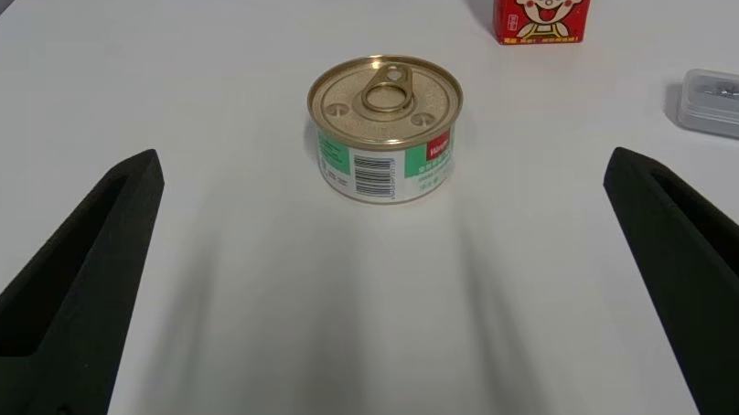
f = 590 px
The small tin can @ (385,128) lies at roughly 0.240 meters from the camera.
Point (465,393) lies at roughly 0.194 meters from the camera.
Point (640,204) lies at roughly 0.119 meters from the camera.
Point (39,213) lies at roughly 0.267 meters from the camera.
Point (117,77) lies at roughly 0.353 meters from the camera.
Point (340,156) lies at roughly 0.249 meters from the camera.
